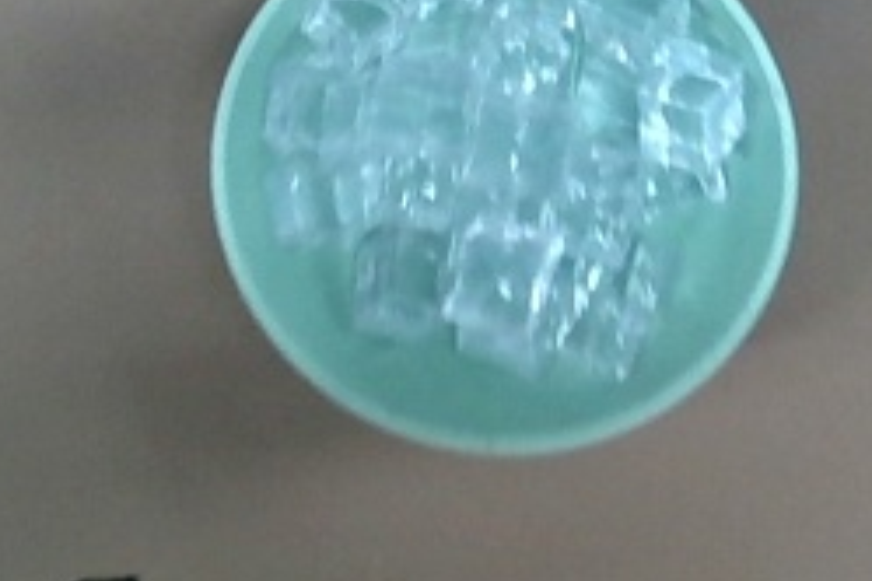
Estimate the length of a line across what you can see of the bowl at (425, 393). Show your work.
Real span ~ 13.4 cm
Edge pixels: (211, 169), (796, 169)
Span in the image = 796 - 211 = 585 px
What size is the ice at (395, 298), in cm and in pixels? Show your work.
Real span ~ 2.6 cm
Edge pixels: (392, 337), (403, 229)
Span in the image = sqrt((403 - 392)**2 + (337 - 229)**2) = 109 px
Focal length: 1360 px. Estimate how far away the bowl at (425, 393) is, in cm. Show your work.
Depth = focal length * real span / span in the image = 1360 * 13.4 / 585 = 31.2 cm
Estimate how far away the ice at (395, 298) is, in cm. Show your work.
Depth = focal length * real span / span in the image = 1360 * 2.6 / 109 = 32.4 cm
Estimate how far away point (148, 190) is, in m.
0.364
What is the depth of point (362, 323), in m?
0.329
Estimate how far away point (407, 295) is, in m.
0.331
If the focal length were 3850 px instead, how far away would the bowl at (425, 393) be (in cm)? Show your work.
Depth = focal length * real span / span in the image = 3850 * 13.4 / 585 = 88.2 cm
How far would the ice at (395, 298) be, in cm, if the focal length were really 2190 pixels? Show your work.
Depth = focal length * real span / span in the image = 2190 * 2.6 / 109 = 52.2 cm
